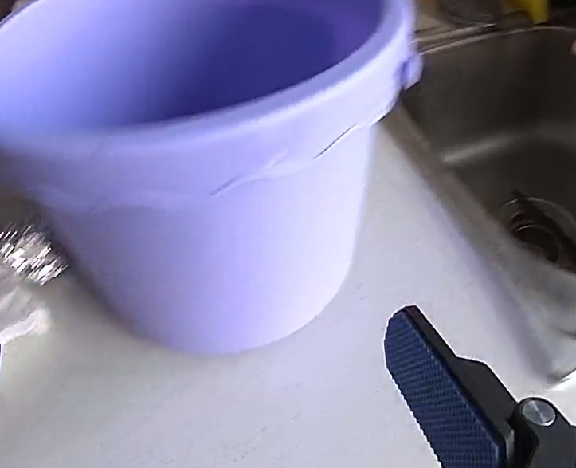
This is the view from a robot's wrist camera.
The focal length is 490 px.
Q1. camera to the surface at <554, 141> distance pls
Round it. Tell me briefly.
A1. The z-distance from the camera to the surface at <554, 141> is 0.57 metres.

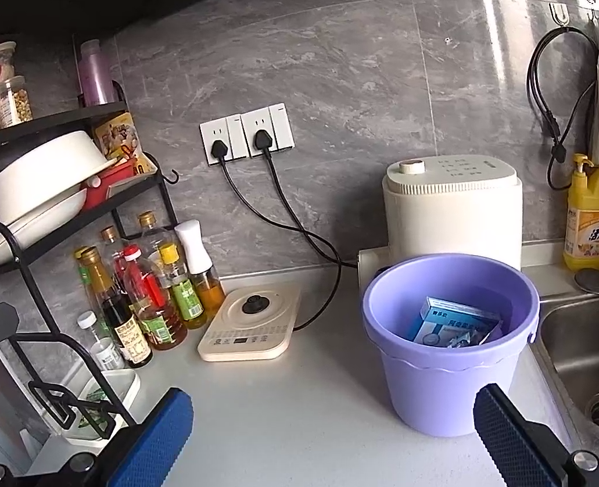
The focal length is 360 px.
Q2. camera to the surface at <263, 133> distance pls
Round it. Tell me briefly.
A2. The z-distance from the camera to the surface at <263, 133> is 0.64 metres.

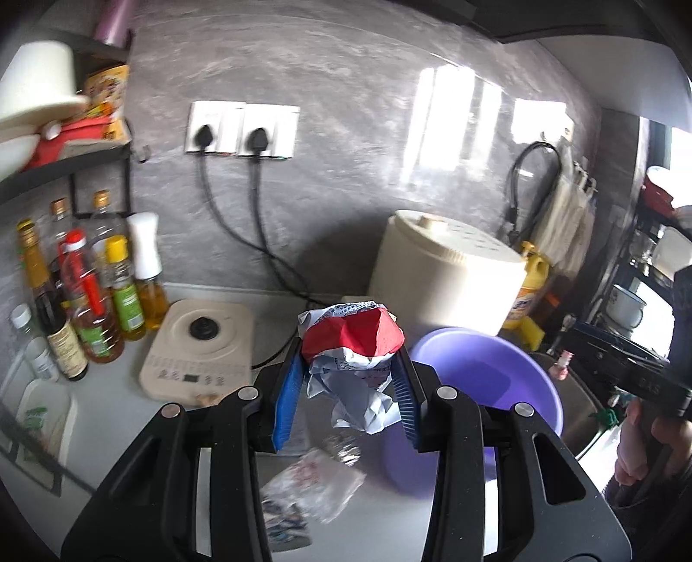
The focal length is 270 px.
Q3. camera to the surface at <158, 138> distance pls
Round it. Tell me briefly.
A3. The z-distance from the camera to the surface at <158, 138> is 0.31 metres.

